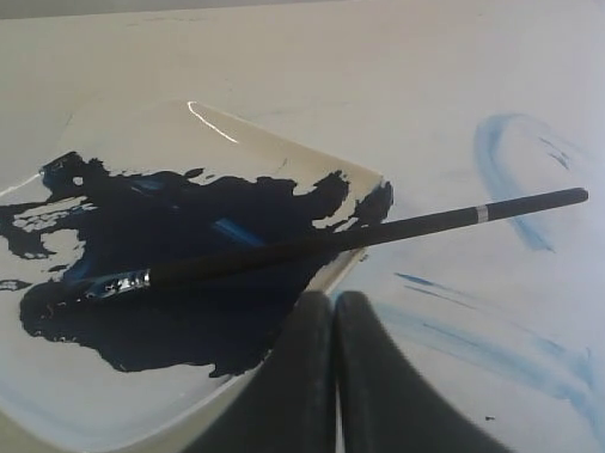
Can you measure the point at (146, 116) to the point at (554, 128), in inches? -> Somewhere around 13.1 inches.
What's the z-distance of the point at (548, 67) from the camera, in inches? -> The depth is 20.3 inches.
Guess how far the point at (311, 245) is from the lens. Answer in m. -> Close to 0.350 metres.
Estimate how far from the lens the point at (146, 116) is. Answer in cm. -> That's 50.5 centimetres.
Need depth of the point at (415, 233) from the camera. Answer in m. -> I'd estimate 0.326 metres.
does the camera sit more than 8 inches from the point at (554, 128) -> Yep
